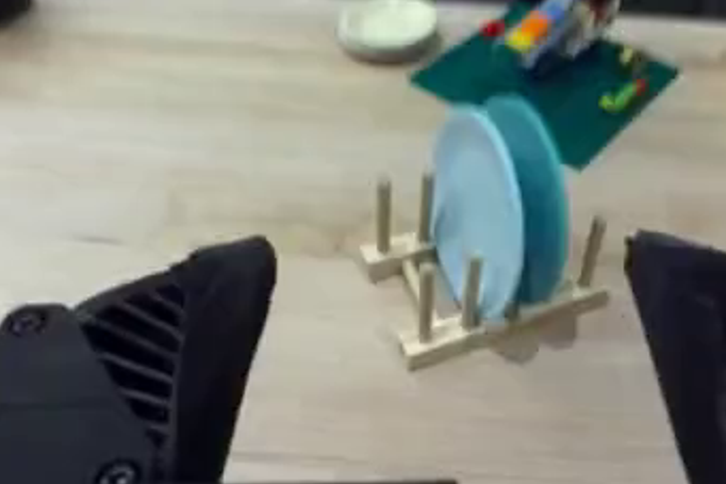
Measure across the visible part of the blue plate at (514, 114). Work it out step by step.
Real span ≈ 10.3 cm
Edge pixels: (516, 97), (552, 292)
Span in the image = √((552 - 516)² + (292 - 97)²) = 198 px
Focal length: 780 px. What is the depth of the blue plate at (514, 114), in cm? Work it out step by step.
Distance = focal length · real span / span in the image = 780 · 10.3 / 198 = 40.6 cm
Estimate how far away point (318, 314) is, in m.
0.45
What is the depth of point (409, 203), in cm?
52.0
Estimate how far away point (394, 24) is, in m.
0.65
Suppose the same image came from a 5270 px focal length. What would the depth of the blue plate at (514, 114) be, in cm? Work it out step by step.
Distance = focal length · real span / span in the image = 5270 · 10.3 / 198 = 274.1 cm
